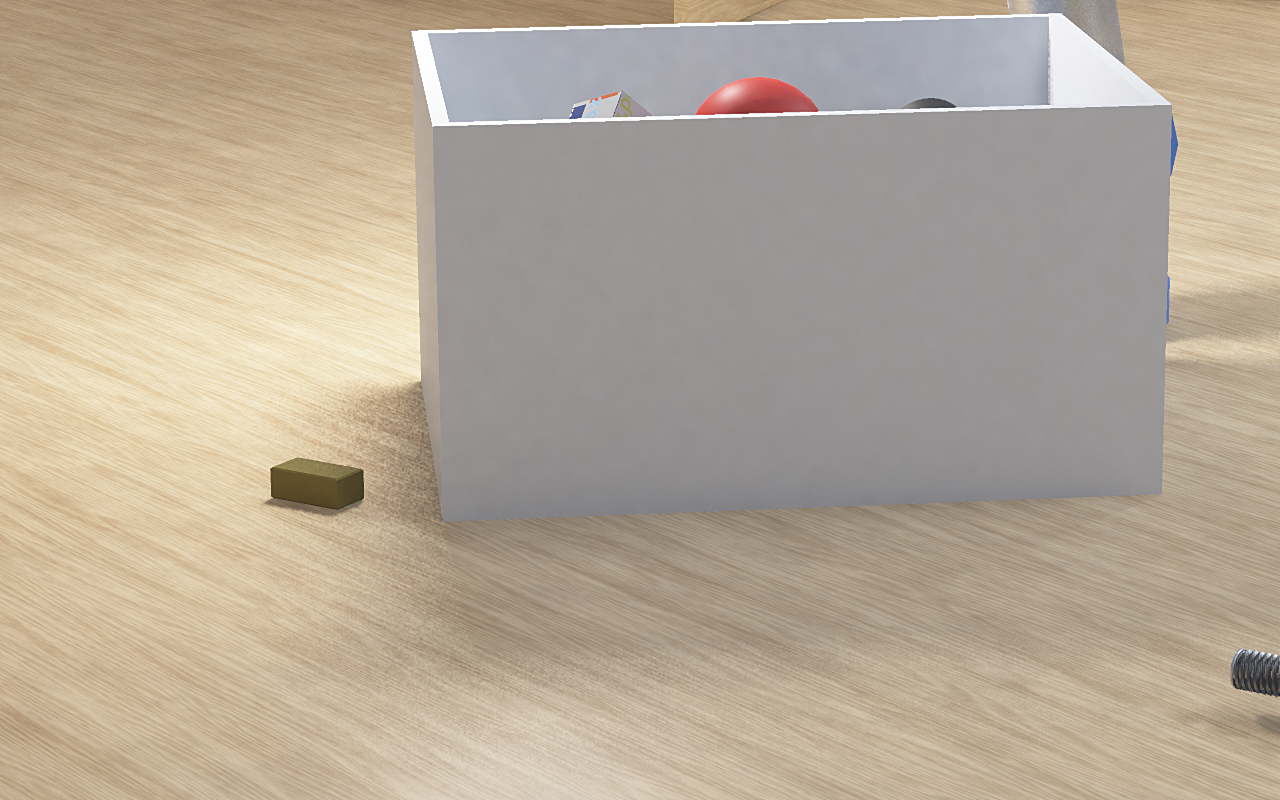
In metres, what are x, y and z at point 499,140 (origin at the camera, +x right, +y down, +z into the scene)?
(-0.075, -0.138, 2.039)

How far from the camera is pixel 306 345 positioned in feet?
8.10

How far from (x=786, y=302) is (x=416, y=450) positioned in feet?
0.89

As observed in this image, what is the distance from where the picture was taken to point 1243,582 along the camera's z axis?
77.71 inches

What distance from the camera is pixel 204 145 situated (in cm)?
309.9

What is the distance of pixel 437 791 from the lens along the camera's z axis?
5.574 feet

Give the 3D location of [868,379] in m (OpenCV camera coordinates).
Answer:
(0.125, -0.011, 2.094)

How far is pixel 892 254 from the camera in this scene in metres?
2.08

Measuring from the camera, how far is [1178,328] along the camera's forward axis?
2486 mm

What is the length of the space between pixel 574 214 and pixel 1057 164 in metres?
0.26

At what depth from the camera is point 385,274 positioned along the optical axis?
2.66 meters

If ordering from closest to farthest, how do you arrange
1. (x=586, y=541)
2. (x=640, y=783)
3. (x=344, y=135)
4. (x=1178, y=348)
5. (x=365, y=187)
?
(x=640, y=783)
(x=586, y=541)
(x=1178, y=348)
(x=365, y=187)
(x=344, y=135)

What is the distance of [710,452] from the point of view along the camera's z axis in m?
2.10

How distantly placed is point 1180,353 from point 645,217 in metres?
0.50

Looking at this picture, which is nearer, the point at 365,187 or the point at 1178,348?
the point at 1178,348

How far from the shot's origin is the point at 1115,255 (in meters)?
2.09

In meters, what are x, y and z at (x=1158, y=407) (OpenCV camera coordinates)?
(0.287, 0.004, 2.114)

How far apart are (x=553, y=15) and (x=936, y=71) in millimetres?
1377

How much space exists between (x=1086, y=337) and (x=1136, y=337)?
1.10 inches

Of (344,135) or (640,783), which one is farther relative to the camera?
(344,135)

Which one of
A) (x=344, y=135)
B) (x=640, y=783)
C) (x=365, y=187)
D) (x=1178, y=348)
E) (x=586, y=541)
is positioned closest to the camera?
(x=640, y=783)

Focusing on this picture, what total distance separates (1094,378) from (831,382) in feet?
0.48
